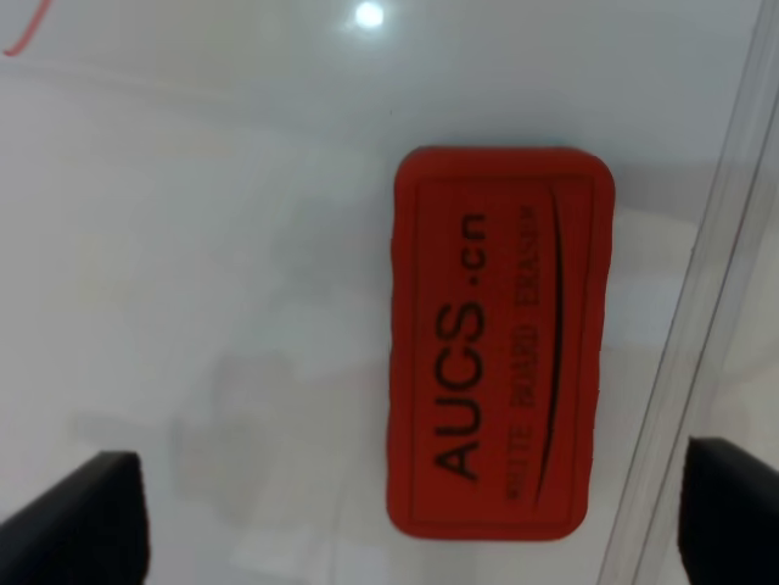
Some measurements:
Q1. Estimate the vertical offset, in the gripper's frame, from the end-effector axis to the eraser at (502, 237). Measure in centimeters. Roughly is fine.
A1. 1 cm up

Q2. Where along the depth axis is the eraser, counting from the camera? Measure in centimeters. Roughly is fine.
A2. 20 cm

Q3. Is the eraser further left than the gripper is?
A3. no

